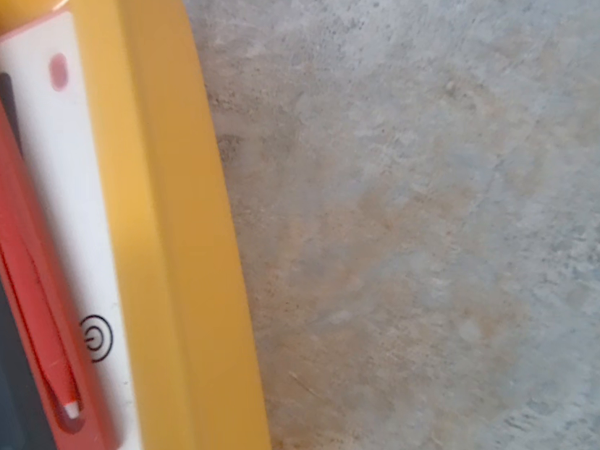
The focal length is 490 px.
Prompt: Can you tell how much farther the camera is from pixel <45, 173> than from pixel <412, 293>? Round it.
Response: 1 in

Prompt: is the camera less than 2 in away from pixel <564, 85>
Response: no

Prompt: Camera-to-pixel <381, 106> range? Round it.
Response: 5 in

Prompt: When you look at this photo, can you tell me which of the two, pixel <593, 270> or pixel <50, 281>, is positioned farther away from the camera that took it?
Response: pixel <50, 281>

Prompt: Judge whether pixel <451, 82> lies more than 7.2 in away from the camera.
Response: no

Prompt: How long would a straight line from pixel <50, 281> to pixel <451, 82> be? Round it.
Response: 5 in

